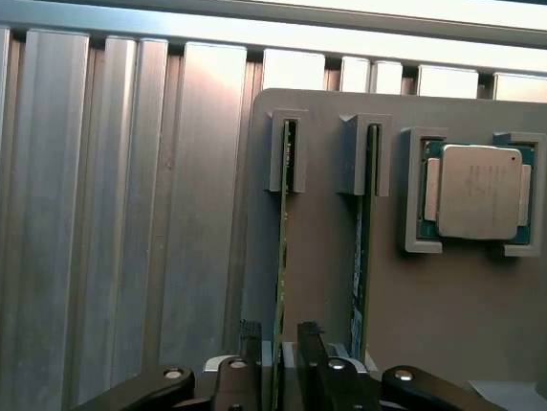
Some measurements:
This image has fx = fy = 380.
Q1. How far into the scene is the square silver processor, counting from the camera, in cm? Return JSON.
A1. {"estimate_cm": 17.1}

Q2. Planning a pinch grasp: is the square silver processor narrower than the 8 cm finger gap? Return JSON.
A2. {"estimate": true}

